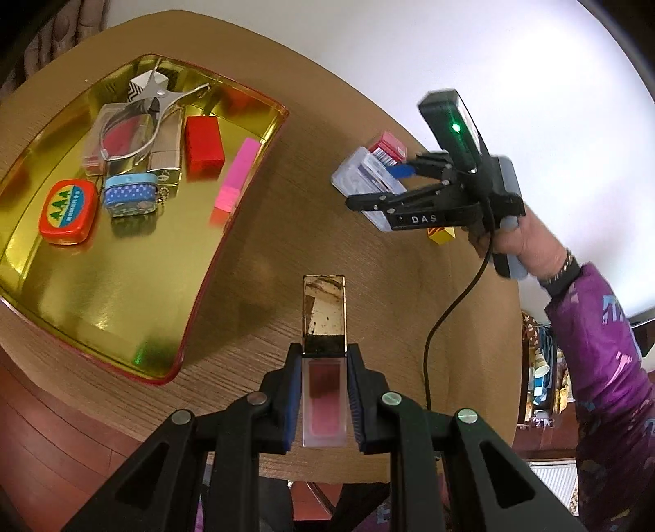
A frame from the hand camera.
Query: Estimate the camera's range to the point at (x=391, y=129). Measure in mm. Roughly is fine.
Result: Around 413 millimetres.
Query: Estimate the camera's range to the point at (x=200, y=207). Measure in mm. Roughly is fine.
Result: Around 187 millimetres.
Query: Estimate the camera's range to the point at (x=383, y=427). Measure in mm. Roughly is fine.
Result: Around 68 millimetres.
Query: Estimate the camera's range to the point at (x=311, y=459). Measure in mm. Roughly is fine.
Result: Around 177 millimetres.
Query: Estimate the camera's range to the point at (x=448, y=371). Measure in mm. Roughly is fine.
Result: Around 303 millimetres.
Query: Estimate the camera's range to the point at (x=437, y=447). Measure in mm. Roughly is fine.
Result: Around 62 millimetres.
Query: How far off is the point at (x=435, y=140) from whoever took this picture? Measure in mm. Roughly is fine.
Result: Around 452 millimetres.
